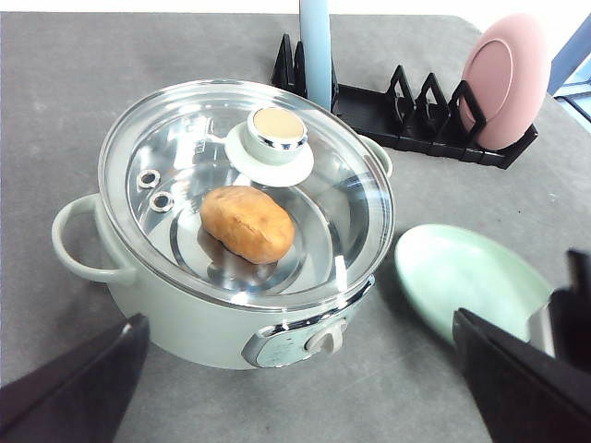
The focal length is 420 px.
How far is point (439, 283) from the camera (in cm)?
49.4
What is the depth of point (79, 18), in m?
0.632
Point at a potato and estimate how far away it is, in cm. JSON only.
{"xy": [241, 216], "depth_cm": 37.0}
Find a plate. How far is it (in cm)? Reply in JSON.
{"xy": [452, 268], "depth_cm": 51.1}
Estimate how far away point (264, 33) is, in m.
0.753
